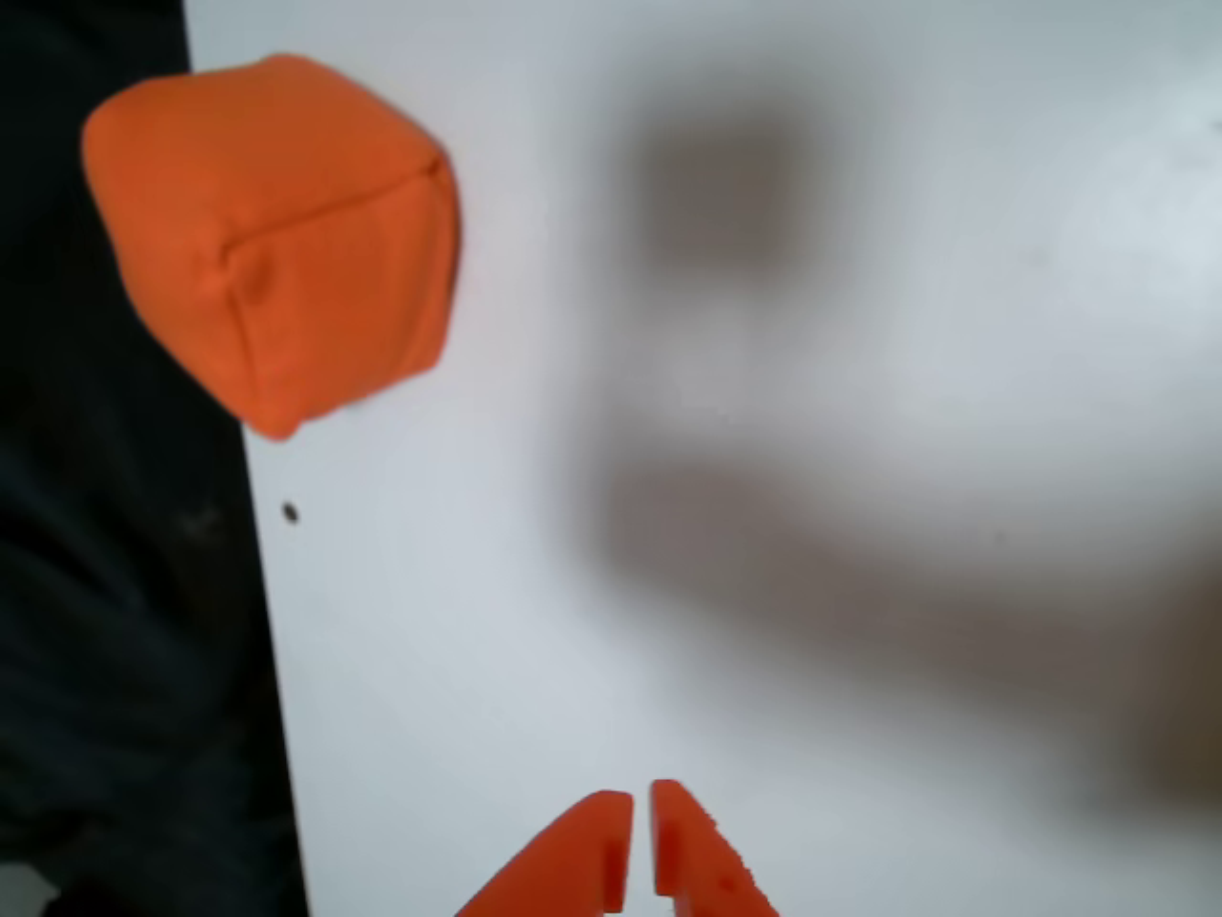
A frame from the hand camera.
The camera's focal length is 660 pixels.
In reality, the bag at pixel x=277, y=228 is 8.0 centimetres wide.
